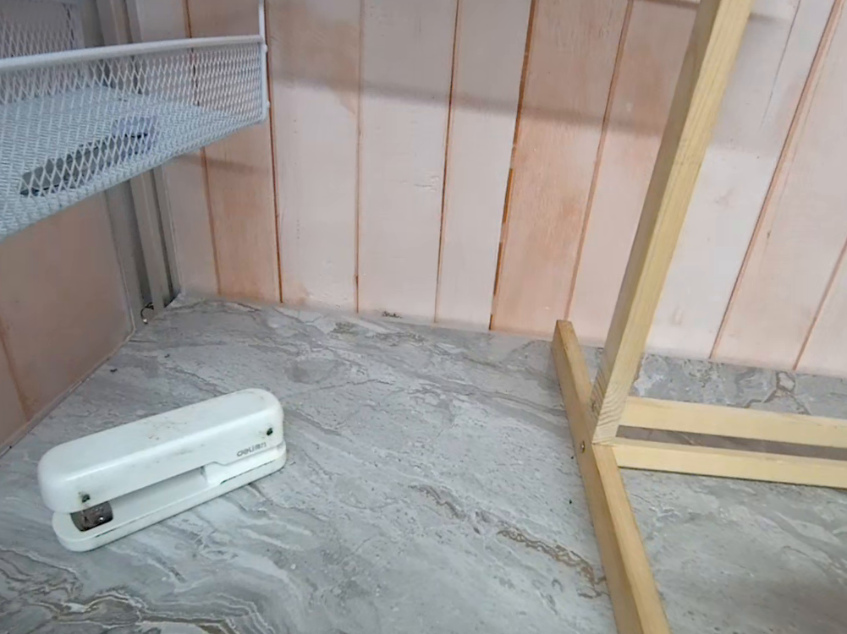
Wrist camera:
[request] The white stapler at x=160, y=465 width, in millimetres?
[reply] roughly 44 mm
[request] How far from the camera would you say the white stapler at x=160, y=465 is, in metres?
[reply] roughly 0.252 m
